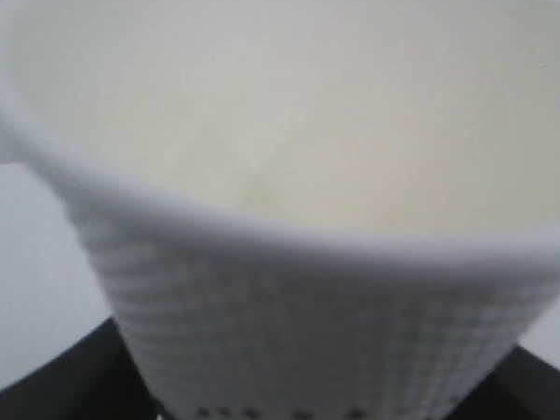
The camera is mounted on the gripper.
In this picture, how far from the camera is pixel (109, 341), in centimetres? I'd say 8.3cm.
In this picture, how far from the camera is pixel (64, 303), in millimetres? Around 204mm.
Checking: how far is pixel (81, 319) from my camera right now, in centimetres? Looks like 19.7cm.
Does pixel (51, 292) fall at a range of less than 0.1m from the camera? No
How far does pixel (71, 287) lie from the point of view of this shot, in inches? Pixel (71, 287) sits about 8.3in away.
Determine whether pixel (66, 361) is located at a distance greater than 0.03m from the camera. Yes
